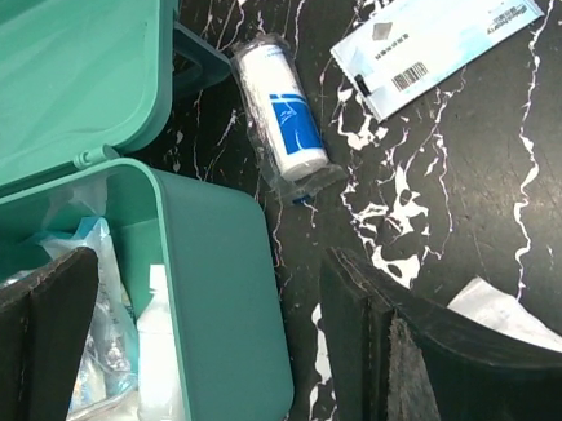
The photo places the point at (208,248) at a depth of 10 in.
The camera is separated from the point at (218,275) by 10 in.
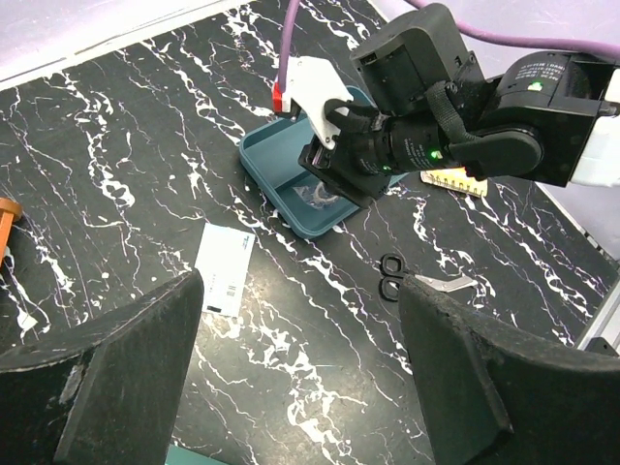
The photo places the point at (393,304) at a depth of 19 in.
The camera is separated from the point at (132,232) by 17 in.
